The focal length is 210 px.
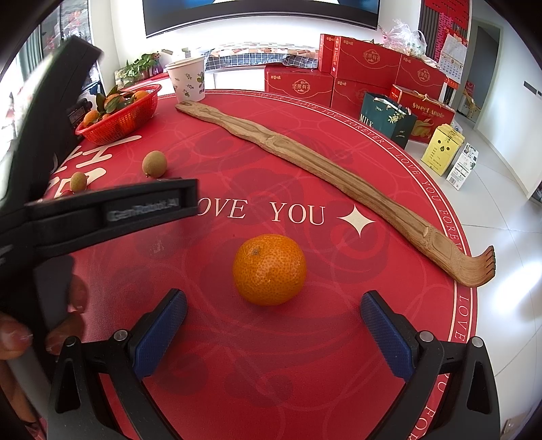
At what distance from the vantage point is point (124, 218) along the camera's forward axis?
7.5 cm

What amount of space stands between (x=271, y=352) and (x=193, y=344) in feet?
0.142

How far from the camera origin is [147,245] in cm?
13.4

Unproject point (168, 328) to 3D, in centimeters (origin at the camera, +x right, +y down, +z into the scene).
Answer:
(-5.0, 4.7, 8.4)

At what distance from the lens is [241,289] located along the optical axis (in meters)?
0.100

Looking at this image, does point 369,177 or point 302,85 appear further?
point 302,85

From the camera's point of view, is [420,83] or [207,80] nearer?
[420,83]

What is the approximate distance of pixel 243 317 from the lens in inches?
4.25

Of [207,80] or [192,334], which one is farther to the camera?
[207,80]

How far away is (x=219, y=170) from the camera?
0.591 ft

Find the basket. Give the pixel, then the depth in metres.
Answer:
[122,118], 0.209 metres

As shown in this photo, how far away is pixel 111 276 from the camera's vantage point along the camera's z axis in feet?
0.387

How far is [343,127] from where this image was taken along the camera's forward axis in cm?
23.7

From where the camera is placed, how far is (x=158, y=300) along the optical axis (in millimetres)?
111

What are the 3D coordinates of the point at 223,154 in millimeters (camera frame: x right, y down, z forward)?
(-49, -78, 196)

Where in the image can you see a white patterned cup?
[187,79]

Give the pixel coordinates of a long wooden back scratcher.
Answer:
[305, 159]

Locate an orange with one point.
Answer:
[269, 269]

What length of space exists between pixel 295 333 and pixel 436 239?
127 mm

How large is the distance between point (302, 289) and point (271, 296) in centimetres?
3.1

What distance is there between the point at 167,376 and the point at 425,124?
5.190ft
